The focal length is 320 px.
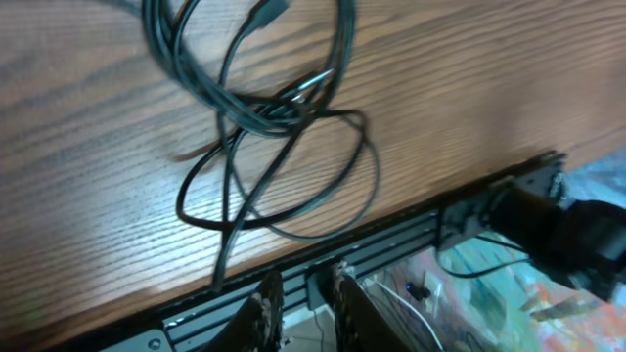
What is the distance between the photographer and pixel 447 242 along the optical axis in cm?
38.9

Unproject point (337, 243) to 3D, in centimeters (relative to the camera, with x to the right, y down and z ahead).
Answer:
(2.5, 6.9, 32.6)

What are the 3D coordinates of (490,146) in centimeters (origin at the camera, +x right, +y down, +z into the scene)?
(22.1, -3.8, 39.6)

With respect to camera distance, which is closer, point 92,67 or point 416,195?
point 92,67

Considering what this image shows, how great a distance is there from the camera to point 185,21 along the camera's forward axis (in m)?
0.197

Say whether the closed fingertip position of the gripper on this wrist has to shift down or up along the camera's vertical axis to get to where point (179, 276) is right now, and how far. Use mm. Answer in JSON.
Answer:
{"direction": "down", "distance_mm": 52}

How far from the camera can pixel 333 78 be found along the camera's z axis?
260mm

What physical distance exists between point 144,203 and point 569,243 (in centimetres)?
36.6

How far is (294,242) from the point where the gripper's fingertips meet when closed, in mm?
222

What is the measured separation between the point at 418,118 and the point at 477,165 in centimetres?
13.7

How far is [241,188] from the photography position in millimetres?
264

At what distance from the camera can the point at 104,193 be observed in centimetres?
21.8

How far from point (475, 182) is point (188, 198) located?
0.346m

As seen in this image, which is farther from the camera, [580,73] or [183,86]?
[580,73]

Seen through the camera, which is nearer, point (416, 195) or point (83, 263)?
point (83, 263)

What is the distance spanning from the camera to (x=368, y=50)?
0.264 metres

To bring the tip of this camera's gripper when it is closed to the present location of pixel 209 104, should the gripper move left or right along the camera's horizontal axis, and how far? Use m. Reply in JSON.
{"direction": "left", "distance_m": 0.072}

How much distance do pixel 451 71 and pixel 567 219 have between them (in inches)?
7.06

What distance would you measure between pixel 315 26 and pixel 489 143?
27.6cm

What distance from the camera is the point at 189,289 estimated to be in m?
0.281

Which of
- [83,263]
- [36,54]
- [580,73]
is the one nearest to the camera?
[36,54]

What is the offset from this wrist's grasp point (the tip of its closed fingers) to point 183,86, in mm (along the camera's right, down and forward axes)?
(-87, -94, 118)

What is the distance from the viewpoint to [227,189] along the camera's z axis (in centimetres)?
25.9

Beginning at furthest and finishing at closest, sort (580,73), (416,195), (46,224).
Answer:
(580,73) → (416,195) → (46,224)

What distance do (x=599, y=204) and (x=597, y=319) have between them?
90.6 centimetres

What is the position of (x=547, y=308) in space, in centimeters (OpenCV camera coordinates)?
(77.0, 43.6, 103.7)

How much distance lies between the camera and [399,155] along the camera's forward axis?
1.087 ft
